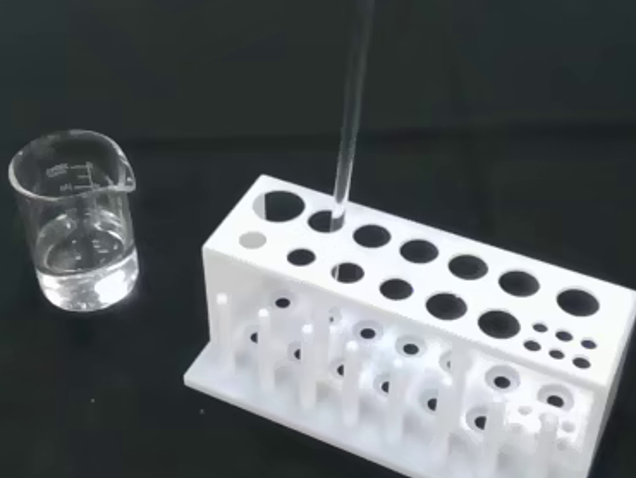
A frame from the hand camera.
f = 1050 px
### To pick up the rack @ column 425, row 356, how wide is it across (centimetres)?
Around 13.3 centimetres across.

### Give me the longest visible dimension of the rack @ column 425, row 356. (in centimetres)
around 23.0 centimetres

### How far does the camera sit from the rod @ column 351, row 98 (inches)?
The camera is 21.0 inches from the rod @ column 351, row 98.

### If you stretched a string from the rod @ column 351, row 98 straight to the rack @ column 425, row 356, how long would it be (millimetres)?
141 millimetres

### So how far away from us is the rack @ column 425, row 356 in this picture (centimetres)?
Depth: 55.2 centimetres.

